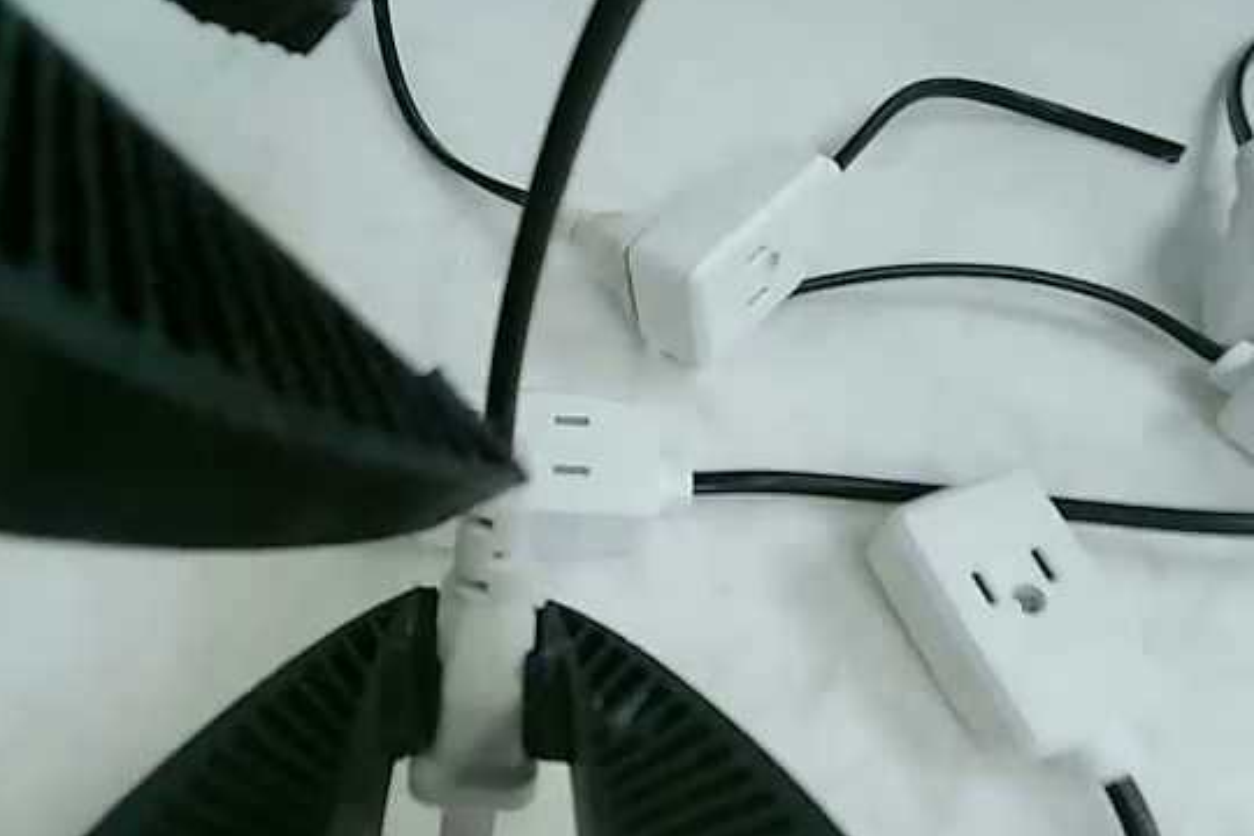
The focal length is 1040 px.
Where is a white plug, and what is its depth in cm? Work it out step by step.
Location: (992, 586)
Edges: (941, 690), (1099, 579)
Size in pixels = sqrt((1099 - 941)^2 + (690 - 579)^2) = 193 px
Physical size ≈ 3.3 cm
Depth = focal length * physical size / size in pixels = 1040 * 3.3 / 193 = 17.8 cm
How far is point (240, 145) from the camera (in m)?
0.274
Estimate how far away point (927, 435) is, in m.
0.225
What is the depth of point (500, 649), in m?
0.130
